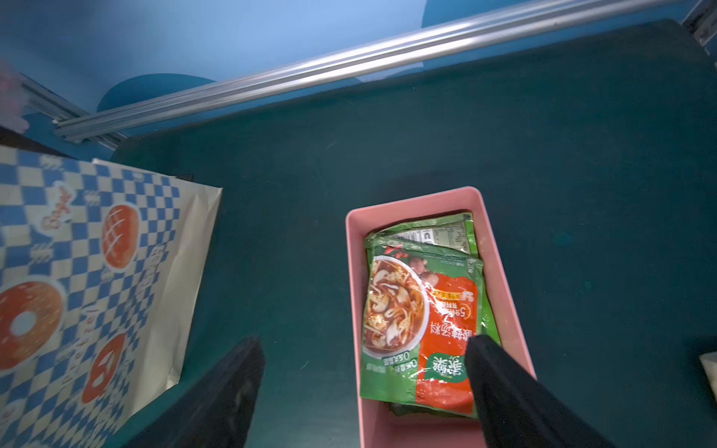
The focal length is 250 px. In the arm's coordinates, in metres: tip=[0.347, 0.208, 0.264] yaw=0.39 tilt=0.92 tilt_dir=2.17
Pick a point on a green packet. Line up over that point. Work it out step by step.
Green packet: pixel (427, 285)
Going straight down, the gripper lands at: (412, 349)
Error right in the picture: about 0.021 m
Error up in the picture: about 0.063 m
Picture right, in the arm's axes = (cos(yaw), sin(yaw)) = (cos(0.39), sin(0.39)) = (0.925, 0.380)
Picture up, in the arm's axes = (-sin(yaw), cos(yaw)) = (-0.380, 0.925)
Move = error right * picture right + error up * picture up = 0.021 * (0.925, 0.380) + 0.063 * (-0.380, 0.925) = (-0.005, 0.066) m
New position = tip + move = (0.347, 0.208) + (-0.005, 0.066) = (0.342, 0.274) m
Distance to move = sqrt((-0.005)^2 + 0.066^2) = 0.066 m
Lined up already (within 0.02 m)? 0.066 >= 0.02, so no
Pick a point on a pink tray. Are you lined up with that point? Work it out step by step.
Pink tray: pixel (419, 430)
Going straight down, the gripper lands at: (412, 349)
Error right in the picture: about -0.002 m
Error up in the picture: about -0.075 m
Picture right, in the arm's axes = (cos(yaw), sin(yaw)) = (cos(0.39), sin(0.39)) = (0.925, 0.380)
Picture up, in the arm's axes = (-sin(yaw), cos(yaw)) = (-0.380, 0.925)
Move = error right * picture right + error up * picture up = -0.002 * (0.925, 0.380) + (-0.075) * (-0.380, 0.925) = (0.027, -0.070) m
New position = tip + move = (0.347, 0.208) + (0.027, -0.070) = (0.374, 0.138) m
Distance to move = sqrt(0.027^2 + (-0.070)^2) = 0.075 m
Lined up (within 0.02 m)? 0.075 >= 0.02, so no
